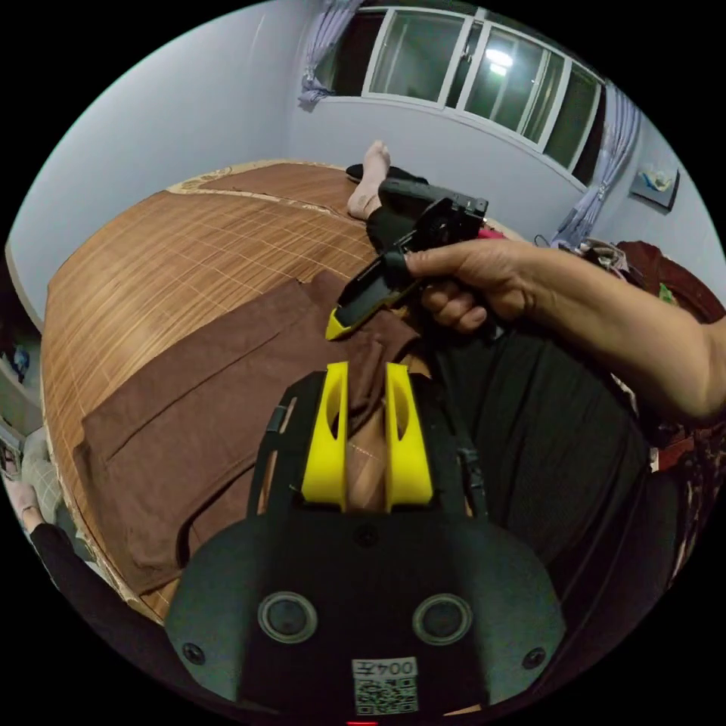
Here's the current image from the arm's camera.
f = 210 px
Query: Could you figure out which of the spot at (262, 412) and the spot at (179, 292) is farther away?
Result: The spot at (179, 292)
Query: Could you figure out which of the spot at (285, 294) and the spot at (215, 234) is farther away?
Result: The spot at (215, 234)
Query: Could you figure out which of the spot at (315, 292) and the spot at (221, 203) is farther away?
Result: The spot at (221, 203)
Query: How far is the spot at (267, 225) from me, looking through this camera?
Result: About 44.3 centimeters
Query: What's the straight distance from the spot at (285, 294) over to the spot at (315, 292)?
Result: About 4.7 centimeters
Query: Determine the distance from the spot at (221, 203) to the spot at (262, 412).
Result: About 79.1 centimeters
